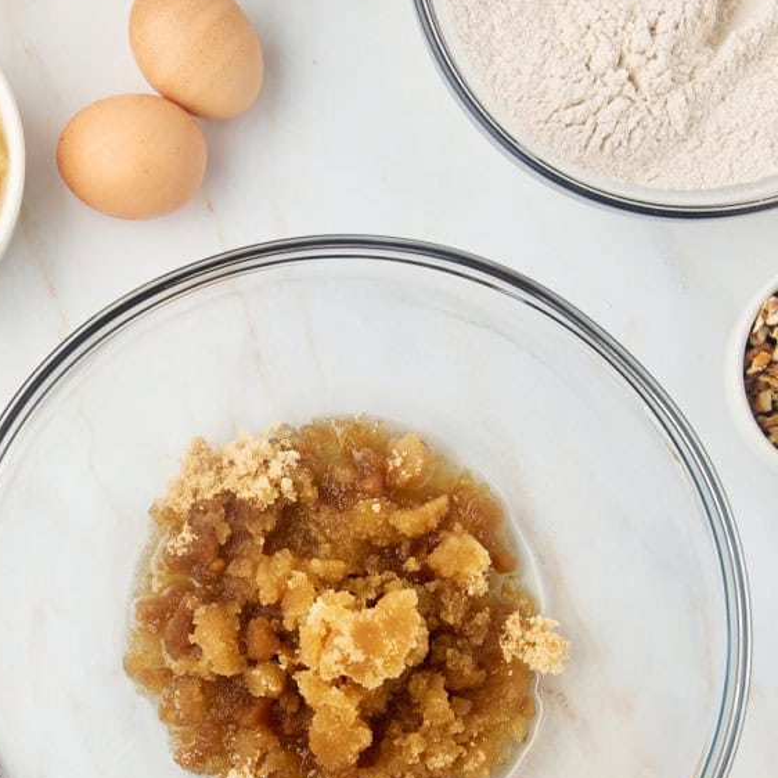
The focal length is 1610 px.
<question>The glass mixing bowl @ (580,564): less than 0.3 m from camera? (yes/no)</question>
<answer>No.</answer>
<question>What's the distance from my viewpoint to the brown egg @ (133,155)?</question>
<answer>Around 0.557 m.</answer>
<question>Is the brown sugar and oil mixture at less than 0.3 m from the camera? (yes/no)</question>
<answer>No.</answer>
